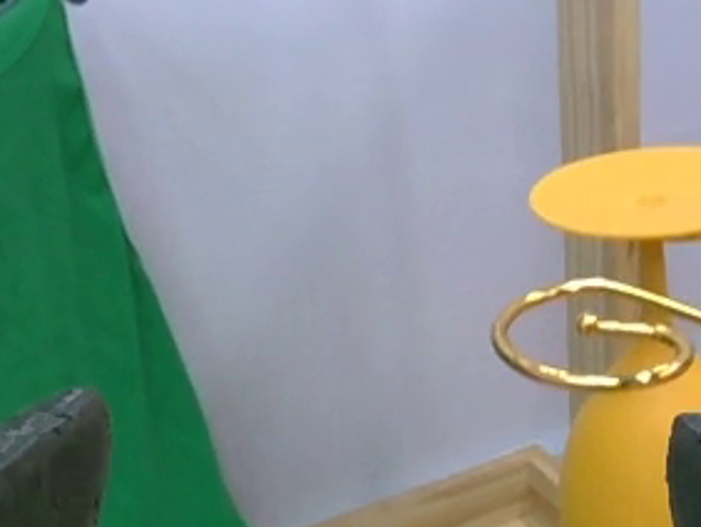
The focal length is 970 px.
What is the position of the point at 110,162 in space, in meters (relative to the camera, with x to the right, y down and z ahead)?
(-0.144, -0.060, 0.591)

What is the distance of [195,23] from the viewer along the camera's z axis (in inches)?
23.11

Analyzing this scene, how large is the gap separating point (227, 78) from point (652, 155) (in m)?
0.33

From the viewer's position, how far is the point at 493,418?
764 mm

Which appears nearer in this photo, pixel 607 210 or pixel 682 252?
pixel 607 210

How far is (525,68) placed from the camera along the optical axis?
2.241ft

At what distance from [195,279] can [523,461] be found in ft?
0.86

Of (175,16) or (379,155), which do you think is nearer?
(175,16)

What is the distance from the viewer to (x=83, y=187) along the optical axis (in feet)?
1.59

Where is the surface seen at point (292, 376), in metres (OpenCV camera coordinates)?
(-0.041, 0.080, 0.684)

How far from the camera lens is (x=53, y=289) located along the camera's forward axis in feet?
1.45

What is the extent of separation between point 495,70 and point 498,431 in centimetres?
28.5

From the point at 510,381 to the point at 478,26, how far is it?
27.5cm

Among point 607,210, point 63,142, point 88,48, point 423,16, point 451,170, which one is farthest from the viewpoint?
point 451,170

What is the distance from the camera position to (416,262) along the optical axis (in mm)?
695

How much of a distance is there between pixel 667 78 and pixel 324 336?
326 mm

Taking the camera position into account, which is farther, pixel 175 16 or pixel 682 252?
pixel 682 252

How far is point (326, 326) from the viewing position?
682 millimetres

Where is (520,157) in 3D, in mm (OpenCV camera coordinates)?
(123, -76, 702)

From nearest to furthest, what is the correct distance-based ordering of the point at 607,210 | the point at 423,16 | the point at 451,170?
the point at 607,210 < the point at 423,16 < the point at 451,170

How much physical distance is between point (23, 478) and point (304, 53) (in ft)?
1.72

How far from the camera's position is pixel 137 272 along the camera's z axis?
1.714 ft

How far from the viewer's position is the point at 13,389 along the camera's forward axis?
406mm
